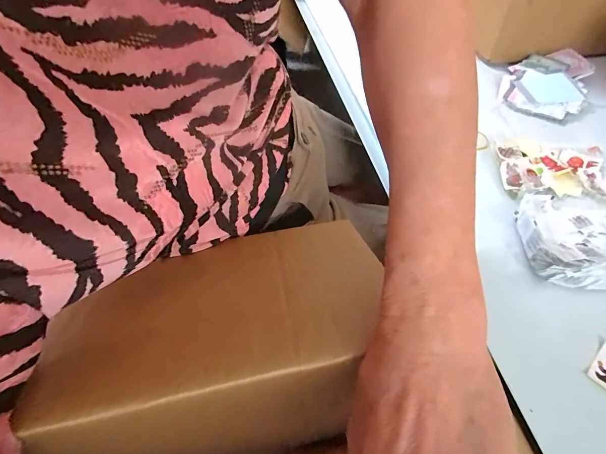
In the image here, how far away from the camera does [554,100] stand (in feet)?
1.572

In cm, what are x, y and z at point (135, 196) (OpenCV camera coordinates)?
(-8.9, -1.6, 19.0)

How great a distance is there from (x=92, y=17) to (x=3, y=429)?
0.199 meters

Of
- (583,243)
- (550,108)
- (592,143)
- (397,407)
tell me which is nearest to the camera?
(397,407)

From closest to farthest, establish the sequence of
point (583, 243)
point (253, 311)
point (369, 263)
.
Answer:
point (253, 311) < point (369, 263) < point (583, 243)

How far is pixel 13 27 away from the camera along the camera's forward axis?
0.492 feet

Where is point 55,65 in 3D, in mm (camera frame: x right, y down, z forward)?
(-112, -74, 164)

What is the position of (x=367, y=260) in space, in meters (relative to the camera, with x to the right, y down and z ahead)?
(0.053, 0.028, 0.270)

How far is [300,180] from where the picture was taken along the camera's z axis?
1.242 feet

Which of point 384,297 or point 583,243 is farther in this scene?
point 583,243

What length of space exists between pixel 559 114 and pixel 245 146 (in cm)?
45.8

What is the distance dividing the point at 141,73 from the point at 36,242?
0.114 metres

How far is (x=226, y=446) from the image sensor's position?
335 mm

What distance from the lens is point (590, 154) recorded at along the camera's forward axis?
0.403m

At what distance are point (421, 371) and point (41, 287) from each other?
0.176 m

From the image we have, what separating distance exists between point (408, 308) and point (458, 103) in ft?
0.361

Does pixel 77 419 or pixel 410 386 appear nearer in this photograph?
pixel 410 386

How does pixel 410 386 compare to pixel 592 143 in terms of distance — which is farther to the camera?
pixel 592 143

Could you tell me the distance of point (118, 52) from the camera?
190 mm

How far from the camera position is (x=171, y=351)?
0.208m

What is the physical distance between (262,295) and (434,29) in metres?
0.195

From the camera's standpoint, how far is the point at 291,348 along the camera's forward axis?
0.193 meters

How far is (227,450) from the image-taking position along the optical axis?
0.335 m
